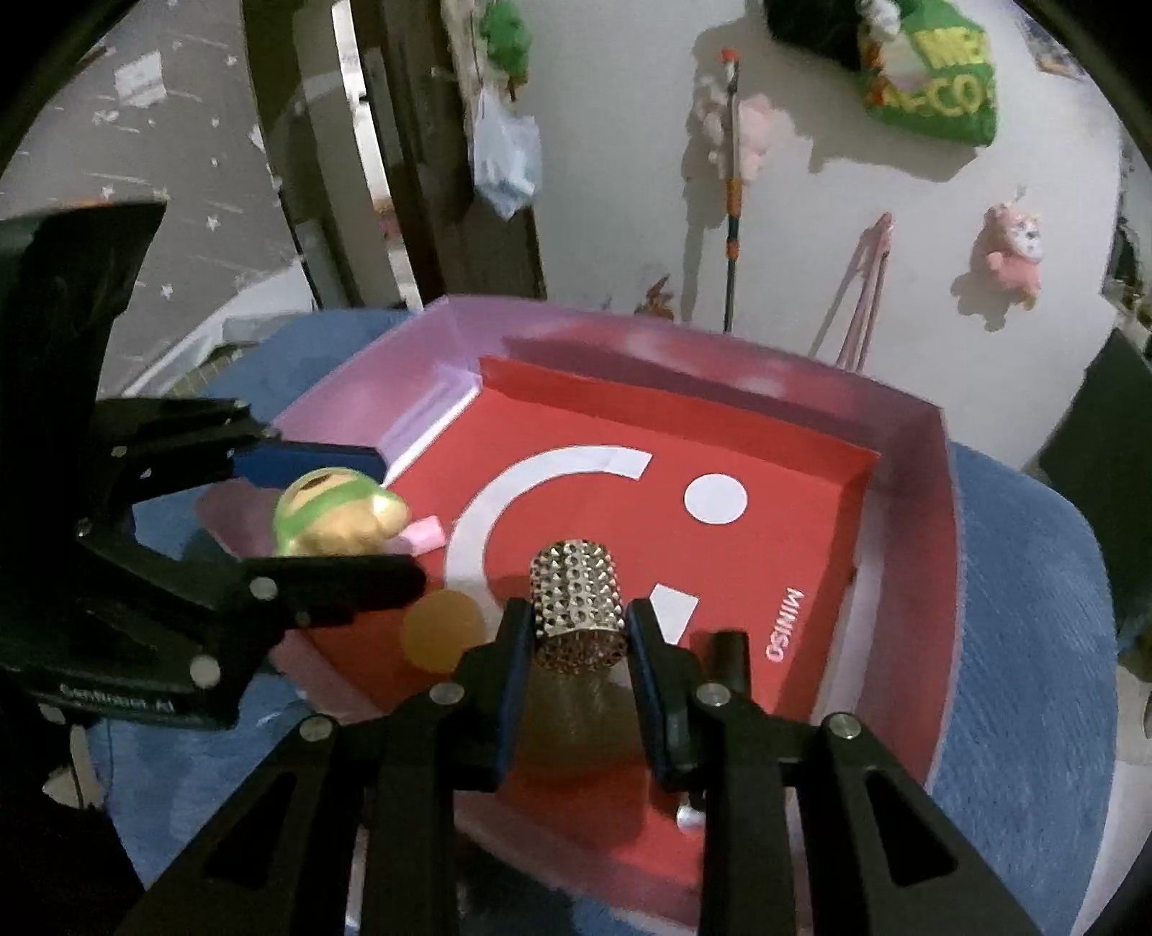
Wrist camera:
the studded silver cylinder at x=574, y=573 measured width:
2 centimeters.
